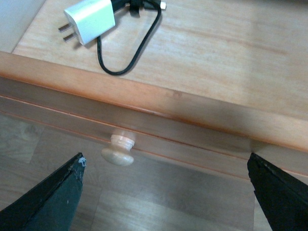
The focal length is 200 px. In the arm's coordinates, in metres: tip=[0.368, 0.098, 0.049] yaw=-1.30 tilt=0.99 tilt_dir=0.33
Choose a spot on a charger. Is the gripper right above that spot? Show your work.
Charger: pixel (90, 17)
Spot straight below the gripper: (160, 199)
Error right in the image ≈ -0.070 m
Error up in the image ≈ 0.151 m
Image right, in the arm's axes = (cos(yaw), sin(yaw)) = (cos(-1.30), sin(-1.30)) = (0.267, -0.964)
Image up, in the arm's axes = (-sin(yaw), cos(yaw)) = (0.964, 0.267)
Move = error right * image right + error up * image up = -0.070 * (0.267, -0.964) + 0.151 * (0.964, 0.267) = (0.127, 0.108) m
New position = tip + move = (0.368, 0.098) + (0.127, 0.108) = (0.495, 0.206) m
Distance to move = sqrt(0.127^2 + 0.108^2) = 0.167 m
Lined up (within 0.02 m)? 0.167 >= 0.02, so no
